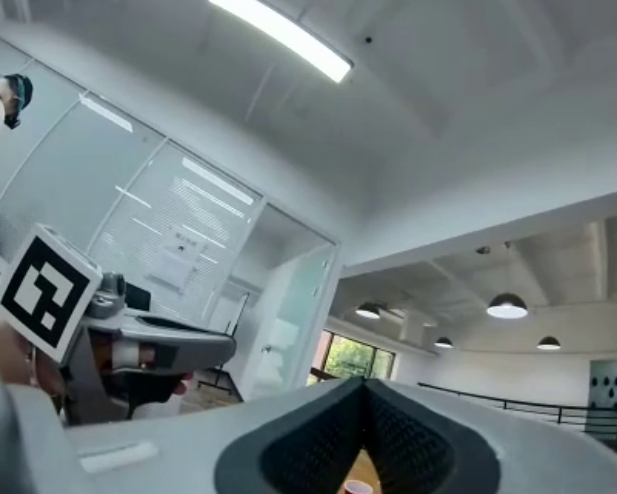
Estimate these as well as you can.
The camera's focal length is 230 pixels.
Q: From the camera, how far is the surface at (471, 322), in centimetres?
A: 554.2 cm
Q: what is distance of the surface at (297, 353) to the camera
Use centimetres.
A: 211.3 cm
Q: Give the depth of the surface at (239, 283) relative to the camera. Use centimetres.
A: 480.0 cm
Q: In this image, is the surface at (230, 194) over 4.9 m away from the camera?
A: no
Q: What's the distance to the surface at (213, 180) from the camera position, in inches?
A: 82.2 in
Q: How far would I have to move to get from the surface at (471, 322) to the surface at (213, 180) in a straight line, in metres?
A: 7.214 m
